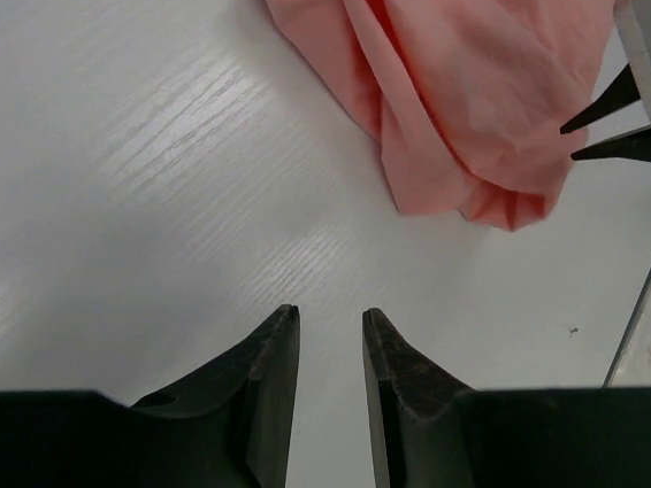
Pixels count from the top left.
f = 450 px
Looking at the image, is the cloth at (477, 129) situated on the gripper's left or right?

right

How far forward is the cloth at (477, 129), measured from the fingertips along where the gripper points? [meters] Roughly is fine.

~0.15 m

